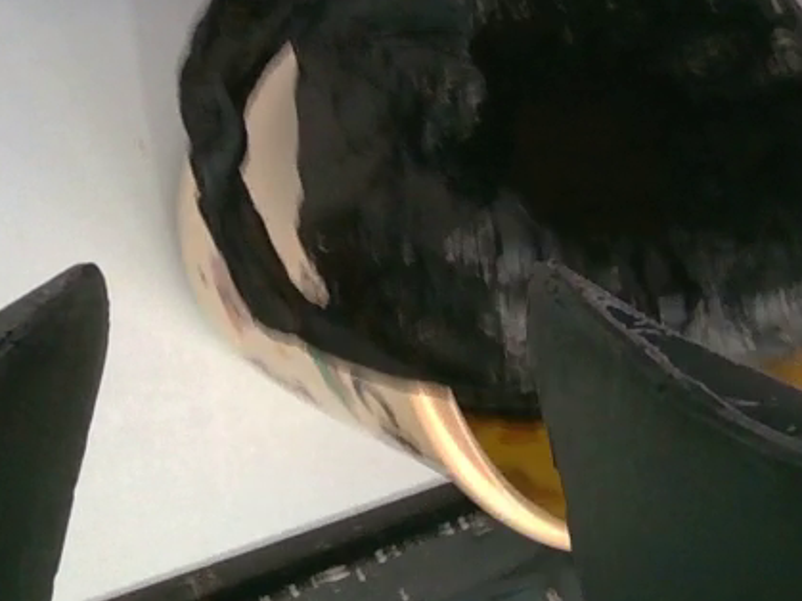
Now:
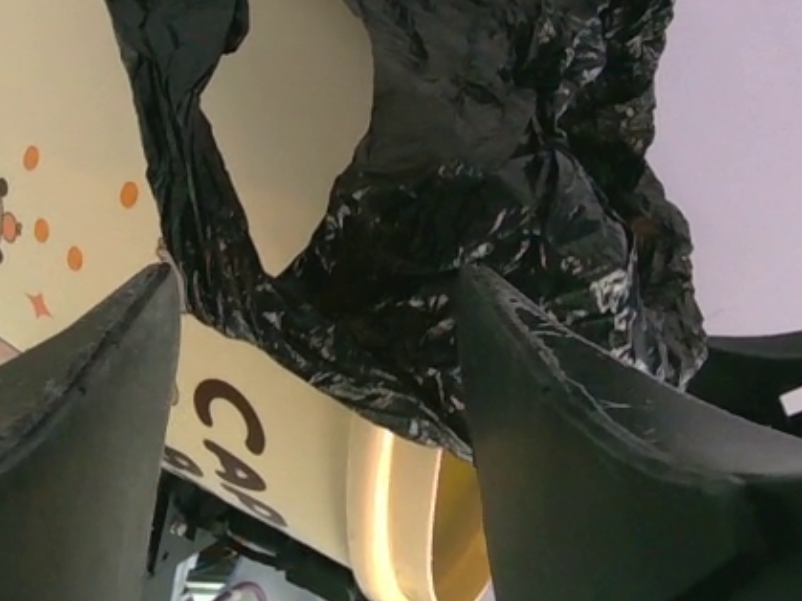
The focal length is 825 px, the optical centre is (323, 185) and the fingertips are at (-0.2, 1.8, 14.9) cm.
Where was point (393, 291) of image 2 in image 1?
[369, 293]
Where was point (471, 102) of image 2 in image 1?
[353, 156]
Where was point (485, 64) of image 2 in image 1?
[367, 126]
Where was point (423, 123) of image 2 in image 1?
[332, 183]
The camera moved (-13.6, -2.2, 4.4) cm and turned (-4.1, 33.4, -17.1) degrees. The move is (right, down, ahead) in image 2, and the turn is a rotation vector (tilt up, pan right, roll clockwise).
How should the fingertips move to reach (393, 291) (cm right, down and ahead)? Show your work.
In image 1: (369, 293)
Lens distortion: small
Corrected for the turn = (369, 293) rotated by (4.1, -33.4, 17.1) degrees = (-180, 174)
Parallax in x = -180 - 393 = -573 px
Pixels from centre = -180 - 323 = -503 px
Depth = (focal length · move right - pixels from centre · move ahead) / parallax = (825 · (-13.6) - (-503) · 4.4) / (-573) = (-11220 - (-2213.2)) / (-573) = -9006.8 / (-573) = 15.7 cm
Right of the camera = (x - centre x) · depth / focal length = (393 - 323) · 15.7 / 825 = 1.3 cm
Down from the camera = (y - centre y) · depth / focal length = (291 - 185) · 15.7 / 825 = 2.0 cm
Offset = (right, down, depth) - fingertips = (1.3, 2.0, 15.7) - (-0.2, 1.8, 14.9) = (1.5, 0.2, 0.8) cm
Between the fingers? yes
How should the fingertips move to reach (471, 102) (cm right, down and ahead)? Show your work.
In image 1: (353, 156)
Lens distortion: small
Corrected for the turn = (353, 156) rotated by (4.1, -33.4, 17.1) degrees = (-152, 16)
Parallax in x = -152 - 471 = -623 px
Pixels from centre = -152 - 323 = -475 px
Depth = (focal length · move right - pixels from centre · move ahead) / parallax = (825 · (-13.6) - (-475) · 4.4) / (-623) = (-11220 - (-2090)) / (-623) = -9130 / (-623) = 14.7 cm
Right of the camera = (x - centre x) · depth / focal length = (471 - 323) · 14.7 / 825 = 2.6 cm
Down from the camera = (y - centre y) · depth / focal length = (102 - 185) · 14.7 / 825 = -1.5 cm
Offset = (right, down, depth) - fingertips = (2.6, -1.5, 14.7) - (-0.2, 1.8, 14.9) = (2.8, -3.3, -0.2) cm
Between the fingers? no
